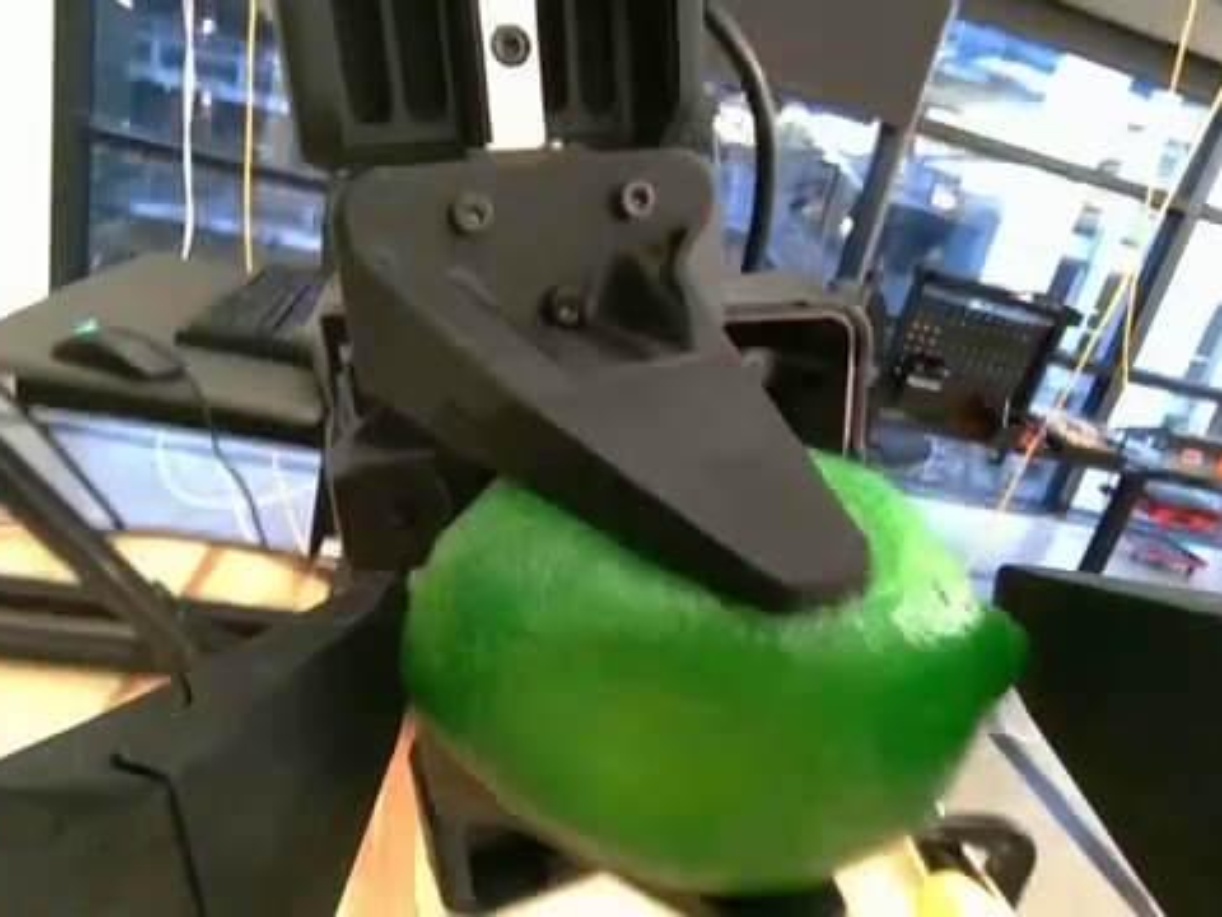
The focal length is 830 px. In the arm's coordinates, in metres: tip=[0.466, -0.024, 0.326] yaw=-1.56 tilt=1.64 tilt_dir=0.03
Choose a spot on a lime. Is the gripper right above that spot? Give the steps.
Lime: pixel (693, 666)
Spot straight below the gripper: (714, 598)
Gap right in the picture: about -0.005 m
Gap up in the picture: about -0.026 m
Picture right, in the arm's axes = (cos(yaw), sin(yaw)) = (cos(-1.56), sin(-1.56)) = (0.011, -1.000)
Picture up, in the arm's axes = (-sin(yaw), cos(yaw)) = (1.000, 0.011)
Move = gap right * picture right + gap up * picture up = -0.005 * (0.011, -1.000) + (-0.026) * (1.000, 0.011) = (-0.026, 0.005) m
Target = tip + move = (0.466, -0.024) + (-0.026, 0.005) = (0.440, -0.019) m
Length of the move = sqrt((-0.026)^2 + 0.005^2) = 0.026 m
Lined up (within 0.02 m)? 0.026 >= 0.02, so no
